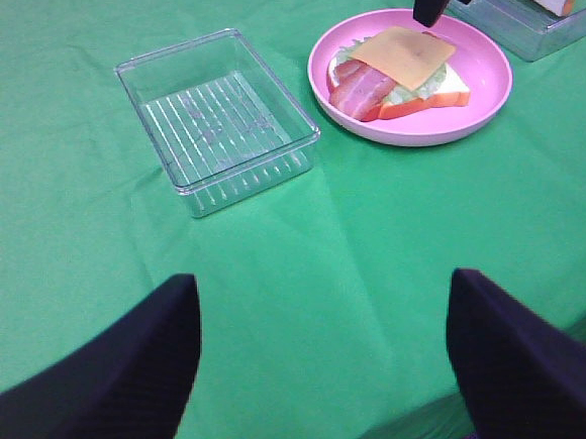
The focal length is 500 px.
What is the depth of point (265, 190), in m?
0.455
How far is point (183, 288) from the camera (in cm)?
10.6
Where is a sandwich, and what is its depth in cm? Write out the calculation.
Position in the image: (396, 74)
Endpoints: (328, 84), (447, 62)
Span in the image = sqrt((447 - 328)^2 + (84 - 62)^2) = 121 px
Physical span ≈ 12.8 cm
Depth = focal length * physical span / span in the image = 500 * 12.8 / 121 = 52.9 cm
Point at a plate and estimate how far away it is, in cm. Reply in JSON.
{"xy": [479, 61], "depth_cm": 55.2}
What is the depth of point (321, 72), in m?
0.538
